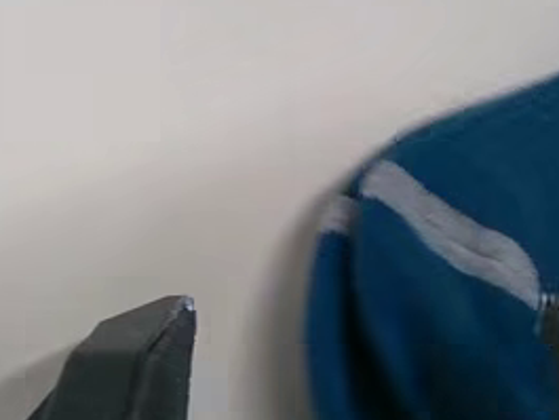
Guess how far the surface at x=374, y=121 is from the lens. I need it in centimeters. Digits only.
14.9
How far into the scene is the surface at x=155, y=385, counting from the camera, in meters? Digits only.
0.075
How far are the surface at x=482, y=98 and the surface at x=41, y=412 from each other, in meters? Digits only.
0.124
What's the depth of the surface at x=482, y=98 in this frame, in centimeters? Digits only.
17.0
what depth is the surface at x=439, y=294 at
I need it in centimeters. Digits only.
11.2
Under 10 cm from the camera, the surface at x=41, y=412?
Yes
